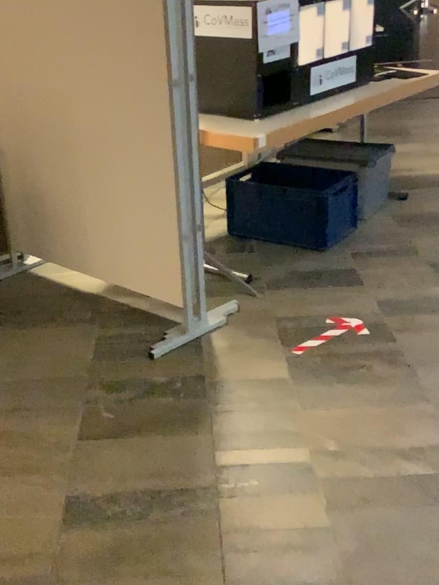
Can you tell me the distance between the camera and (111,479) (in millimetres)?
2660

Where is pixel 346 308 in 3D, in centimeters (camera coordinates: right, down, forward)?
(54, 7, 371)

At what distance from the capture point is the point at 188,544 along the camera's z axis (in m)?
2.37

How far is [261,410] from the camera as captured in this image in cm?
300

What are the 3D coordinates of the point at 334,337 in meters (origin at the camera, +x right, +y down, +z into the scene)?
(0.46, 0.18, 3.46)

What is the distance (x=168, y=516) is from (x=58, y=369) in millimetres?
1029

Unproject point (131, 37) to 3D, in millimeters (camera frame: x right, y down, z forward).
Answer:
(-327, -953, 3154)

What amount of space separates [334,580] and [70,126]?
85.5 inches

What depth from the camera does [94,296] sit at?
3.93 m

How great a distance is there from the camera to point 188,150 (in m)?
3.28

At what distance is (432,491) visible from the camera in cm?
254

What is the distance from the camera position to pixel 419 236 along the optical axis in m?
4.46

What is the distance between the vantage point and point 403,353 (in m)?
3.32

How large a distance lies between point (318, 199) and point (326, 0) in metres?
1.00

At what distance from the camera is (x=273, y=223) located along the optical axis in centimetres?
449

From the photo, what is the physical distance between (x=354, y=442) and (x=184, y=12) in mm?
1647
